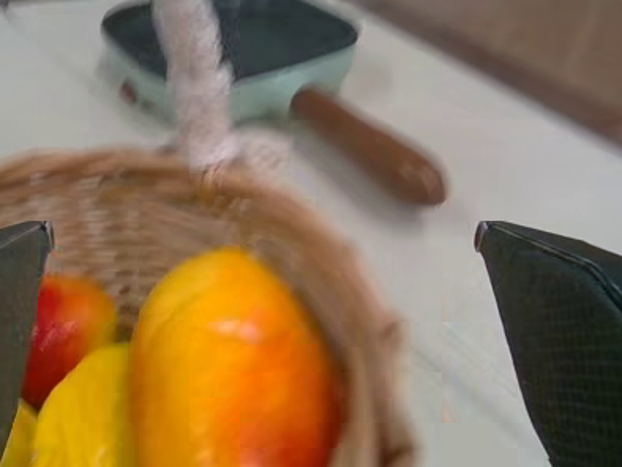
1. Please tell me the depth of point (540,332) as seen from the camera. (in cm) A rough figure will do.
9 centimeters
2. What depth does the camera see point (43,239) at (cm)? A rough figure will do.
10 centimeters
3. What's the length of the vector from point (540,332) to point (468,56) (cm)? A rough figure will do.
51 centimeters
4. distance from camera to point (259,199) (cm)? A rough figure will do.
21 centimeters
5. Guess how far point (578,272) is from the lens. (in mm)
81 millimeters
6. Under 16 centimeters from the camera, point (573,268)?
yes
